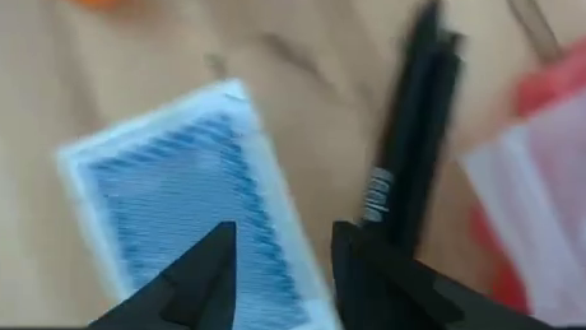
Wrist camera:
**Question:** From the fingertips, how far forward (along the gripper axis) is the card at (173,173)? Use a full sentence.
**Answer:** Projected onto the approach axis, the distance from the fingertips to the card at (173,173) comes to 3.0 cm.

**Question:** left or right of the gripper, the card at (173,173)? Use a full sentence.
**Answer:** To line up with the card at (173,173), the gripper must shift left.

